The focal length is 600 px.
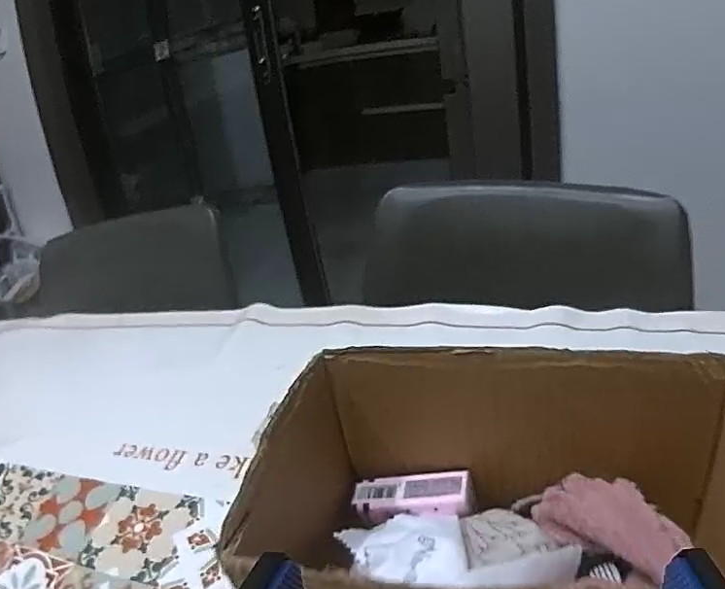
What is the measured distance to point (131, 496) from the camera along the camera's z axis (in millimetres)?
488

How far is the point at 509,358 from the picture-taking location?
30.5 cm

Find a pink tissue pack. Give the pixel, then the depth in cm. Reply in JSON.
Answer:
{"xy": [415, 492], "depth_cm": 34.1}

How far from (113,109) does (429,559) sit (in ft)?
6.244

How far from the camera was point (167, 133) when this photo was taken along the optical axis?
1780mm

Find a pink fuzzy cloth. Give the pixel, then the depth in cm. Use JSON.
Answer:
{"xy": [609, 521], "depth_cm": 26.8}

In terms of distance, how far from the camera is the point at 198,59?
1625mm

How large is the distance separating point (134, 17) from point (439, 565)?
1.826m

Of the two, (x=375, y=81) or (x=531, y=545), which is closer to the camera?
(x=531, y=545)

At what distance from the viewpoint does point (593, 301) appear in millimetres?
613

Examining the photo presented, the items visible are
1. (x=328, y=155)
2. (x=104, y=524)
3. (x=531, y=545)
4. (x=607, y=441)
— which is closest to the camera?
(x=531, y=545)

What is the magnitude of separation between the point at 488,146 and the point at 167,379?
1.178m

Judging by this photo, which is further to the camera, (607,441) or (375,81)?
(375,81)

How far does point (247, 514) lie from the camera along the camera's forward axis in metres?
0.249

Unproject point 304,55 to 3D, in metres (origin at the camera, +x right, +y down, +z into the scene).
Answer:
(-0.395, -1.447, 3.435)

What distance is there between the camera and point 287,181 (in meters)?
1.700

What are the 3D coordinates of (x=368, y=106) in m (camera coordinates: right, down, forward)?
(0.004, -1.105, 3.412)

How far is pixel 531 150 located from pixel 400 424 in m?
1.158

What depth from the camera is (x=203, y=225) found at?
31.23 inches
